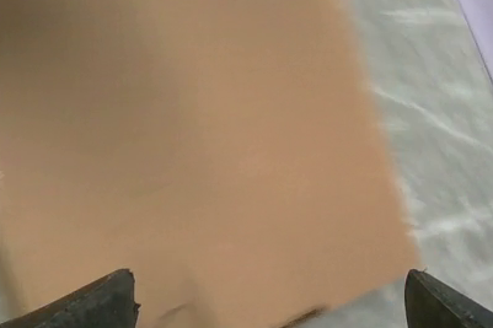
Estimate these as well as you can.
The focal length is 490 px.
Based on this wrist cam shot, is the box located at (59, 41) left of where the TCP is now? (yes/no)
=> Yes
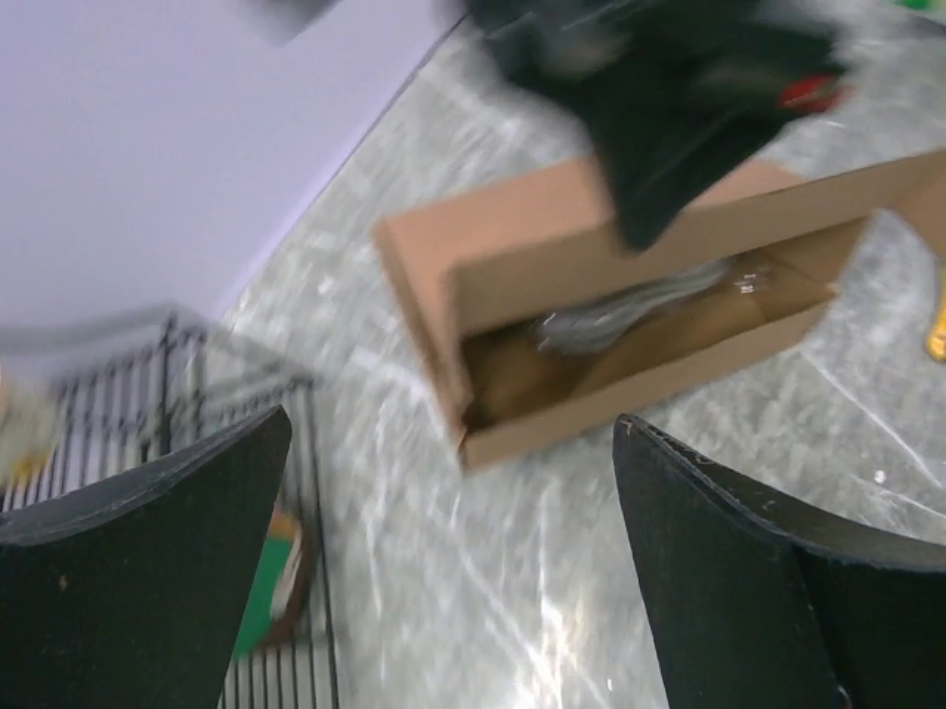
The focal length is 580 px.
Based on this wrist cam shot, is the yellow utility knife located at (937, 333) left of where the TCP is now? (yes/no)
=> No
